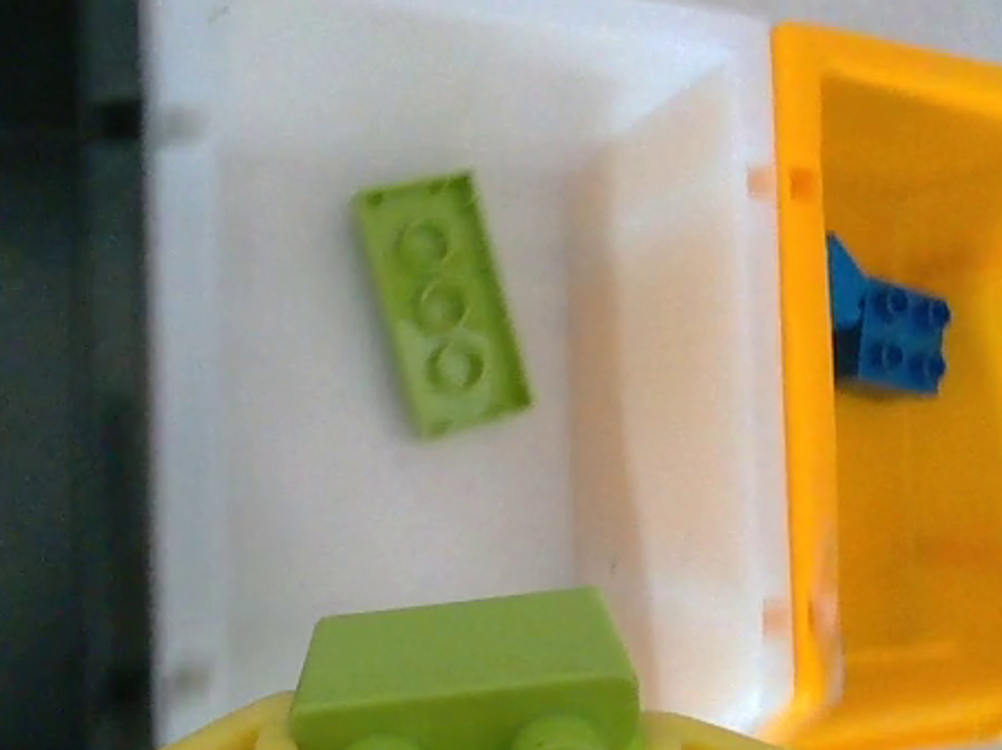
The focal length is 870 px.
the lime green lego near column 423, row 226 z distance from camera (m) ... 0.220
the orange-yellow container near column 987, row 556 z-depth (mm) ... 257
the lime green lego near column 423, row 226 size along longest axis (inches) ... 2.5
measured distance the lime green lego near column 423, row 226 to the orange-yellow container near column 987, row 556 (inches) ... 7.6
